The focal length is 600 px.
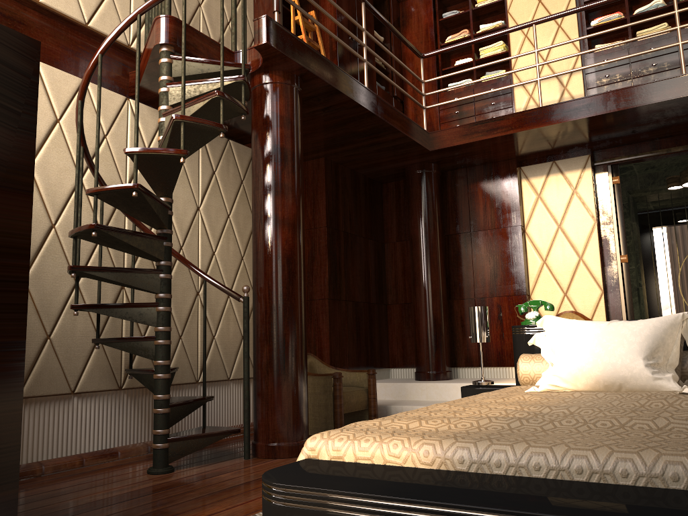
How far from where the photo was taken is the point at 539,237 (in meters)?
5.21

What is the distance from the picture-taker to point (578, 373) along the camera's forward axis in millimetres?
2155

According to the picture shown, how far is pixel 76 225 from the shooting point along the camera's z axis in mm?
2858

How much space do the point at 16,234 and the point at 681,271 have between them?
6.42m

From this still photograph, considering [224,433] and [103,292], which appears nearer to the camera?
[224,433]

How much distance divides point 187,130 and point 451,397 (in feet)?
9.75

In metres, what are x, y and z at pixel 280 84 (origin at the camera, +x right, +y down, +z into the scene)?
(-0.37, -1.02, 3.51)

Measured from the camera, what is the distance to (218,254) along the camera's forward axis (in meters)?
4.21

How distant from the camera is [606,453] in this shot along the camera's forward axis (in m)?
1.05

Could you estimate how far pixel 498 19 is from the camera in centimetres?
604

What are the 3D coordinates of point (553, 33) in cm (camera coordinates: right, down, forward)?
(188, -202, 535)

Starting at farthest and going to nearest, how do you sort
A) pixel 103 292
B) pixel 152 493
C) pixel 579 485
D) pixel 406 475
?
pixel 103 292 > pixel 152 493 > pixel 406 475 > pixel 579 485

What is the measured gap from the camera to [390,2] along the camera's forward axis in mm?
6144

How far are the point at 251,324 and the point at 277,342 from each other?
1.21 metres

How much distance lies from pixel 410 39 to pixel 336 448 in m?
5.60

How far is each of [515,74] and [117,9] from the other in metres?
3.50

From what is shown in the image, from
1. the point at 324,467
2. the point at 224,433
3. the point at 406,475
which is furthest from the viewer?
the point at 224,433

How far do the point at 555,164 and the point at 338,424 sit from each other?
3.02 metres

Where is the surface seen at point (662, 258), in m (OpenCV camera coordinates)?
(3.43, 0.00, 6.40)

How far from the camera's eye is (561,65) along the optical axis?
5.28 m

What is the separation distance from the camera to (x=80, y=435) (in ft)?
10.4

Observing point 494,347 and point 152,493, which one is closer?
point 152,493

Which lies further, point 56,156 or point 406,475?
point 56,156
